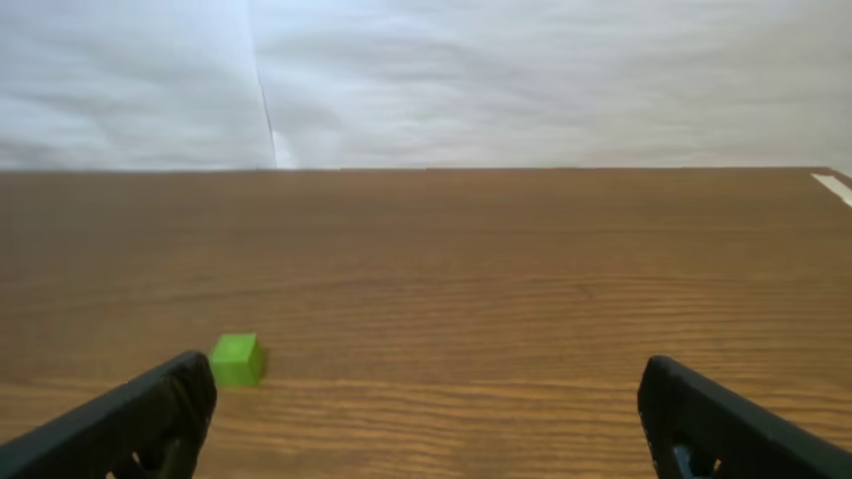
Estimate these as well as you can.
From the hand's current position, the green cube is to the left.
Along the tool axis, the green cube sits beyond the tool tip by 0.131 m.
